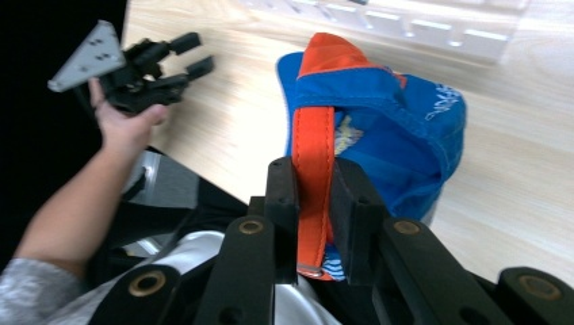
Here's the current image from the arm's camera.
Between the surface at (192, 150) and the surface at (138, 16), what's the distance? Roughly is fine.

26 cm

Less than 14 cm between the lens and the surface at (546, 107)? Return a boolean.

false

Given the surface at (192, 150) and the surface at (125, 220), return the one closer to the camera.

the surface at (192, 150)

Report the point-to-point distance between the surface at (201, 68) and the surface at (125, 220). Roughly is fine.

36 cm

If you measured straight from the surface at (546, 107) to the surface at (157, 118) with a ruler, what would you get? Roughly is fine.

40 cm

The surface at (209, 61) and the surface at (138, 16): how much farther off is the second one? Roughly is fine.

13 cm

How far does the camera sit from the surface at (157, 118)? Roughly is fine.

37 cm

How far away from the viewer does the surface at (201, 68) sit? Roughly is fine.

37 cm

